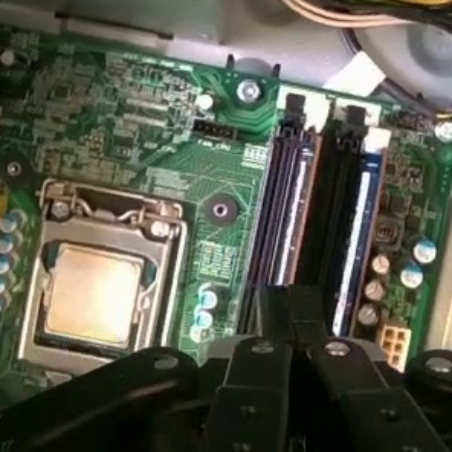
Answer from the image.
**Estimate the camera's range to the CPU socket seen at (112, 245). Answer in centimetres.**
21.1 cm

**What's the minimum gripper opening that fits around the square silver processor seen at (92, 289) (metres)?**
0.032 m

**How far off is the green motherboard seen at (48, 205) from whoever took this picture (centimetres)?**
21.3 cm

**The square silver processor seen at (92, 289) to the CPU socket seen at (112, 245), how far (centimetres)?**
1.7 cm

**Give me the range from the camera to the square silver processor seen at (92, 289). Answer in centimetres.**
21.1 cm

